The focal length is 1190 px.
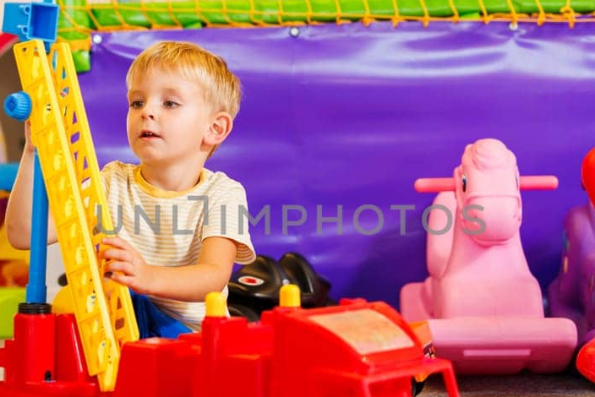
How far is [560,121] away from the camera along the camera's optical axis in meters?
2.66

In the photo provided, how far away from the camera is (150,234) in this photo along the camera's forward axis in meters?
1.74

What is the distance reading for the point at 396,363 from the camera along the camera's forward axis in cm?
130

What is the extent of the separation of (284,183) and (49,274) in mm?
609

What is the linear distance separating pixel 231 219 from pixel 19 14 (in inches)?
16.1

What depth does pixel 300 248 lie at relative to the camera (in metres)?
2.74

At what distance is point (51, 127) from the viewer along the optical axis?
1586 mm

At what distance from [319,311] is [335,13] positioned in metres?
1.49

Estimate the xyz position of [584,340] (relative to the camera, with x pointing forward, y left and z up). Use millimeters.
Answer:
(2364, -569, -283)

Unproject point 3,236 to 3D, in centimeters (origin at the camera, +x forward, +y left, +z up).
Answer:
(309, 76, -10)

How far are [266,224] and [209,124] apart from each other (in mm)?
991

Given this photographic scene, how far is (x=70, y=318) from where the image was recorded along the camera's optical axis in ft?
5.18

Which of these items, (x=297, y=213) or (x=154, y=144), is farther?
(x=297, y=213)

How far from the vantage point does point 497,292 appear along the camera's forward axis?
2.36 meters

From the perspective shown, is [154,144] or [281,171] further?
[281,171]

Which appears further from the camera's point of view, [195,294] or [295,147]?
[295,147]

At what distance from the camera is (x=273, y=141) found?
2.72 metres

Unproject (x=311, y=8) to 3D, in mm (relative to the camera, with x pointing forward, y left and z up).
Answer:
(2743, -32, 436)

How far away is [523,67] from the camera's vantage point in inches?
105

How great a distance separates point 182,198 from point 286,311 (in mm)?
462

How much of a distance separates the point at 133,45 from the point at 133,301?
43.5 inches
